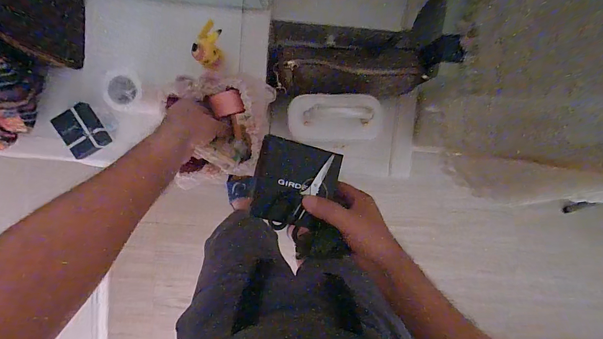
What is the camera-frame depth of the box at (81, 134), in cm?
53.4
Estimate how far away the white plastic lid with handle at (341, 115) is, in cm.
56.3
